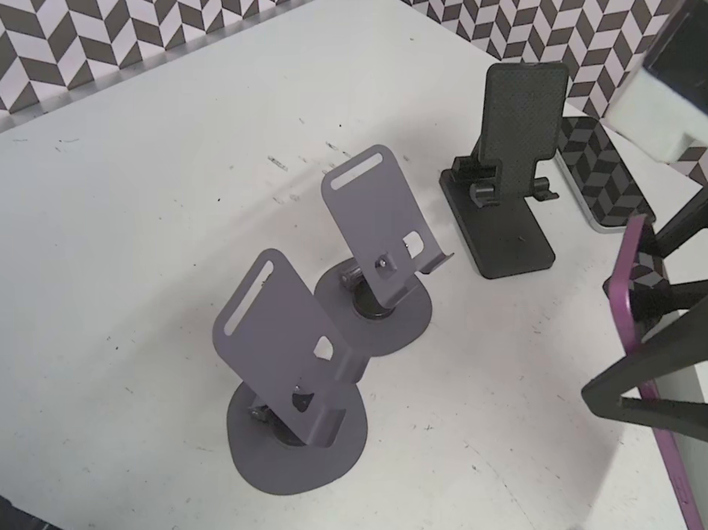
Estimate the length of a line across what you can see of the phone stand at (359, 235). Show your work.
True span ~ 13.0 cm
Endpoints: (326, 173), (415, 338)
Span in pixels = sqrt((415 - 326)**2 + (338 - 173)**2) = 187 px
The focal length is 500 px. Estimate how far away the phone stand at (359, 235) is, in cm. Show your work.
Depth = focal length * true span / span in pixels = 500 * 13.0 / 187 = 34.8 cm
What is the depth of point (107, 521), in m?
0.27
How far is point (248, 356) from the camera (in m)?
0.23
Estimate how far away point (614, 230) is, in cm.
46.5
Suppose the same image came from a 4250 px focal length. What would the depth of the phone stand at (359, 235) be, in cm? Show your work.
Depth = focal length * true span / span in pixels = 4250 * 13.0 / 187 = 295.5 cm
